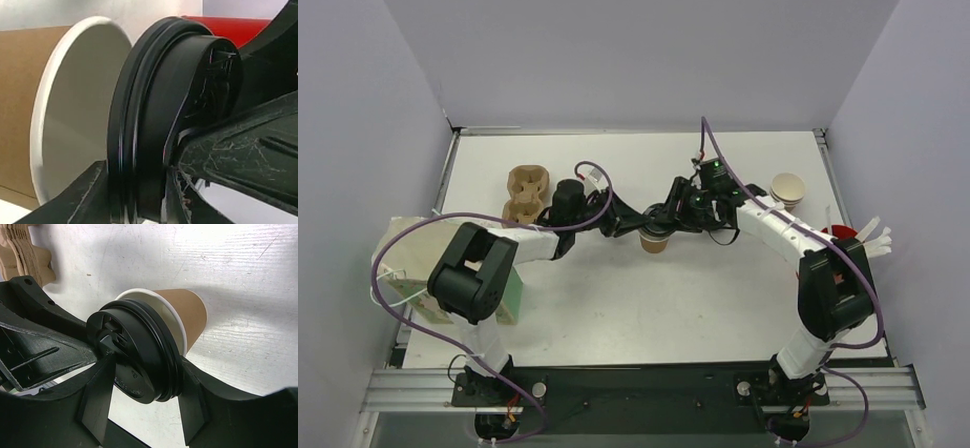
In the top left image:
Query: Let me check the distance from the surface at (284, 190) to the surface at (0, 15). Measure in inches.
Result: Around 7.1 in
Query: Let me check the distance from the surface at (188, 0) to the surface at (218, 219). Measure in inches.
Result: Around 20.9 in
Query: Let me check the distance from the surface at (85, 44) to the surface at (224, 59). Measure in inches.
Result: Around 2.4 in
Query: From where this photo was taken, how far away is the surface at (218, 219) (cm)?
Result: Around 9.3 cm
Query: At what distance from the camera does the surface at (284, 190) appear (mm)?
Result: Around 171 mm
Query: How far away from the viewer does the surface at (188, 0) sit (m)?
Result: Around 0.592 m
